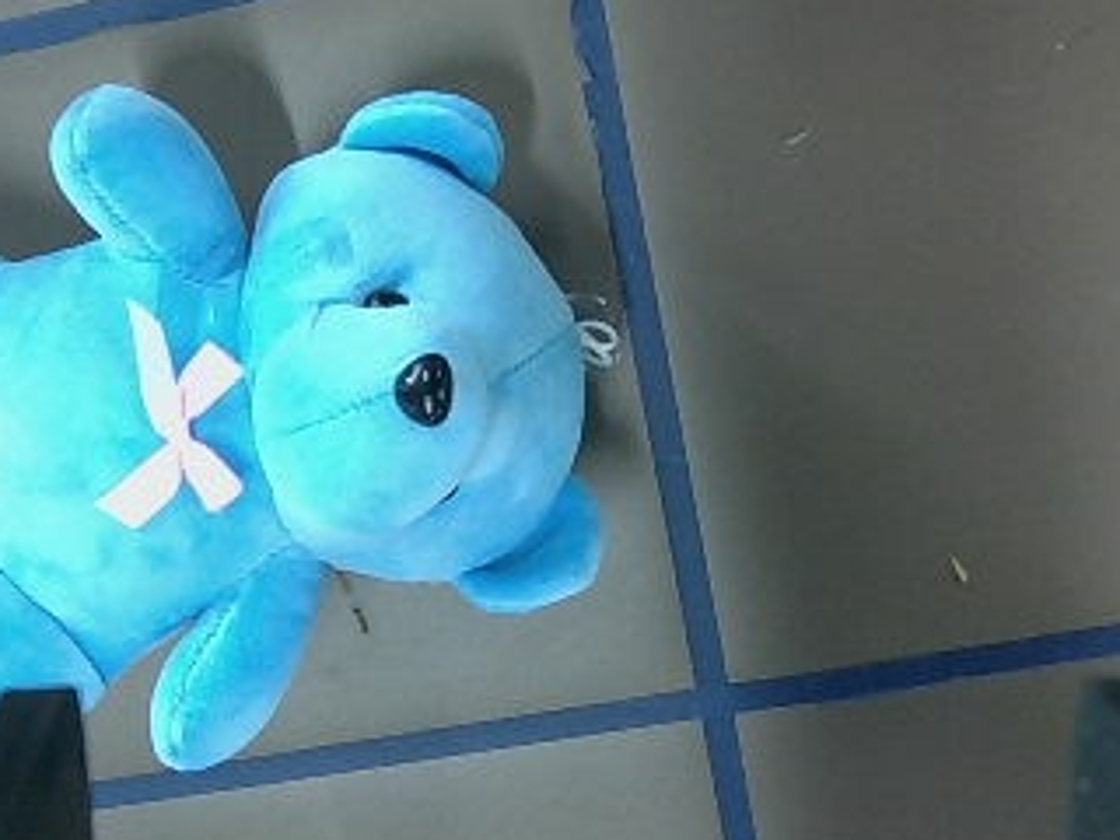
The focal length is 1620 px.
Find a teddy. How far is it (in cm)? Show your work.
Position in the image: (194, 418)
Opposite edges: (63, 113), (290, 678)
Size in pixels = sqrt((290 - 63)^2 + (678 - 113)^2) = 609 px
Real size ≈ 16.0 cm
Depth = focal length * real size / size in pixels = 1620 * 16.0 / 609 = 42.6 cm
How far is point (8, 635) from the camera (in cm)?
42.9
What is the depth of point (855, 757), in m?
0.472
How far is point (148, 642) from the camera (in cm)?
43.5
